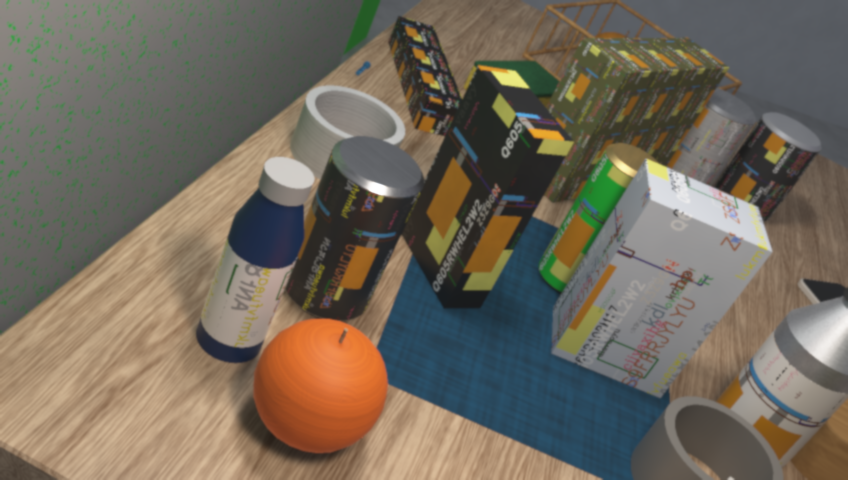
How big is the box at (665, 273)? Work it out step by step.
True span ~ 16.8 cm
Edge pixels: (603, 374), (718, 190)
Apparent span = sqrt((718 - 603)**2 + (374 - 190)**2) = 217 px
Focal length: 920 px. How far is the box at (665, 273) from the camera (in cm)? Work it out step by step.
Depth = focal length * true span / apparent span = 920 * 16.8 / 217 = 71.2 cm
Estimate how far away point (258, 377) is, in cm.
53.7
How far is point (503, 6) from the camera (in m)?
1.333
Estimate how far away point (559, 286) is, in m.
0.795
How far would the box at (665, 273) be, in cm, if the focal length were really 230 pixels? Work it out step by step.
Depth = focal length * true span / apparent span = 230 * 16.8 / 217 = 17.8 cm
